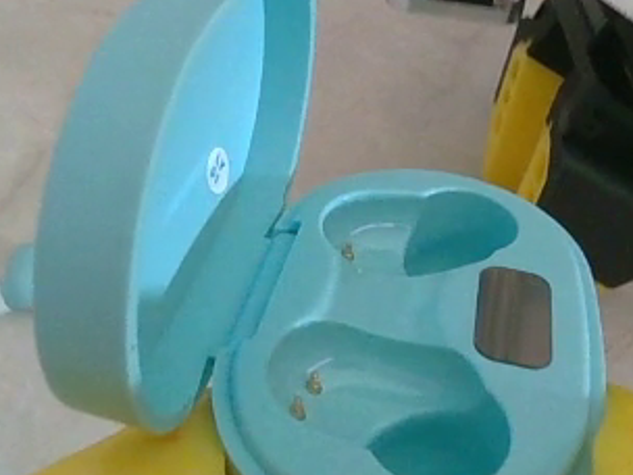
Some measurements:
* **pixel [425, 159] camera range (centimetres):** 32.6
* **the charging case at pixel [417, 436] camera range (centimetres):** 8.4
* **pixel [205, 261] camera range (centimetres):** 9.8
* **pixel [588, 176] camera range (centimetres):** 22.9
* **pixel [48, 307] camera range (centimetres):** 6.4
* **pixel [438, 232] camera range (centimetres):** 11.0
